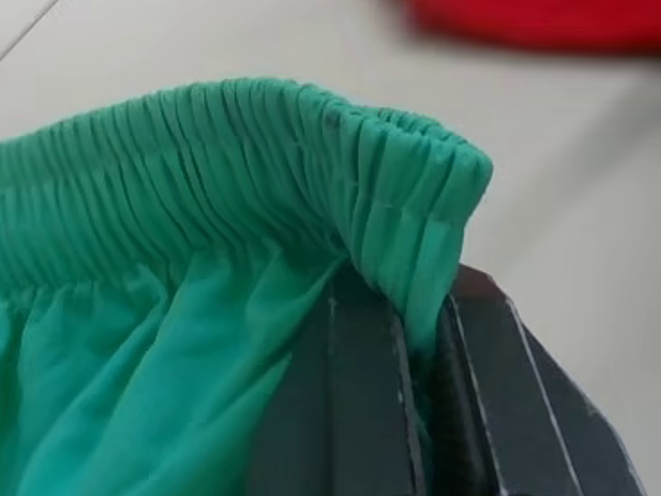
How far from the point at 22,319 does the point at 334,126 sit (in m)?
0.07

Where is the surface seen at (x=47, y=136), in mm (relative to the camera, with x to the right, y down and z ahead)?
(-48, -19, 119)

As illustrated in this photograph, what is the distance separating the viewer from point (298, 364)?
68mm

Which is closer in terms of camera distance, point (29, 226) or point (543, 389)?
point (543, 389)

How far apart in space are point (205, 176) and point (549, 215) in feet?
0.65

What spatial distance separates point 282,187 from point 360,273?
2.7 cm

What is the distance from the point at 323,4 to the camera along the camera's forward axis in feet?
1.19

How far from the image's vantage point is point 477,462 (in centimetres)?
6.1

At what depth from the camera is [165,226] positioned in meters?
0.11

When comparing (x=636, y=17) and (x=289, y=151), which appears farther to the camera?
(x=636, y=17)

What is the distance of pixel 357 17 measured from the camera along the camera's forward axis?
358mm

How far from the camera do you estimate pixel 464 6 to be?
1.151 feet

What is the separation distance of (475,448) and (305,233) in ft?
0.15

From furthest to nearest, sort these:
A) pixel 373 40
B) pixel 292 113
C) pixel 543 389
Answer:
pixel 373 40, pixel 292 113, pixel 543 389

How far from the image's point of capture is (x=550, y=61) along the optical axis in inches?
13.55

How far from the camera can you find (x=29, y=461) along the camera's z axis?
0.10 m

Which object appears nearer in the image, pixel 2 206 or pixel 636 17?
pixel 2 206

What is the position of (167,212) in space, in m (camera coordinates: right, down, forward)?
(-0.026, -0.006, 0.110)

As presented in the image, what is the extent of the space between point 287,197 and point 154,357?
0.03 m

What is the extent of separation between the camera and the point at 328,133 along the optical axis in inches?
3.34

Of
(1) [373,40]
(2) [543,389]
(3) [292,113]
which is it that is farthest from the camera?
(1) [373,40]

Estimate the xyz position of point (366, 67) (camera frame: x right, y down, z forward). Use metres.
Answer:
(0.017, -0.085, 0.330)

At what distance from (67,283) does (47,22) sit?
0.26 meters
